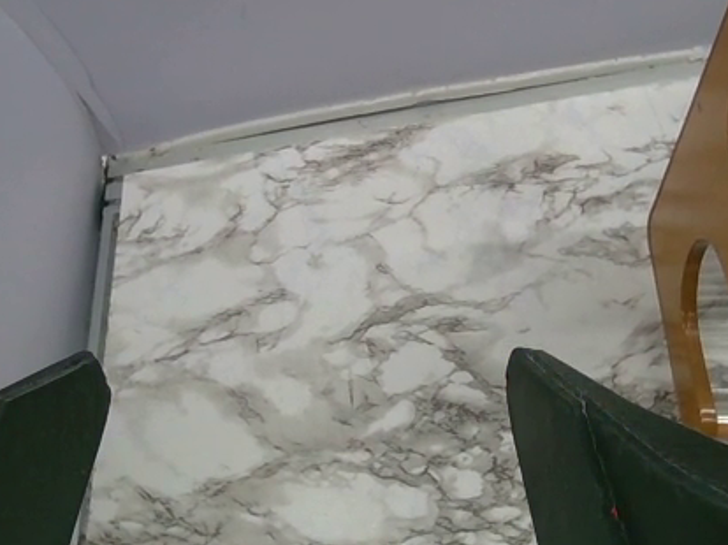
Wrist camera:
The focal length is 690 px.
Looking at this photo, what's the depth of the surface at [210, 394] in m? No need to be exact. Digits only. 0.56
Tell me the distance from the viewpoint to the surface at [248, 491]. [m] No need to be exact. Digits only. 0.52
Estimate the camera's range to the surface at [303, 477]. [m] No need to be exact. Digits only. 0.52
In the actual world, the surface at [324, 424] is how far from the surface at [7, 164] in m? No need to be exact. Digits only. 0.33
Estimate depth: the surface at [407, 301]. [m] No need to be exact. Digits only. 0.58
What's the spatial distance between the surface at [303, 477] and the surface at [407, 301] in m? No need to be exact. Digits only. 0.16
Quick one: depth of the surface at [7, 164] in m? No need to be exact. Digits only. 0.54
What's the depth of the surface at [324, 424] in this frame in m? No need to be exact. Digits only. 0.53
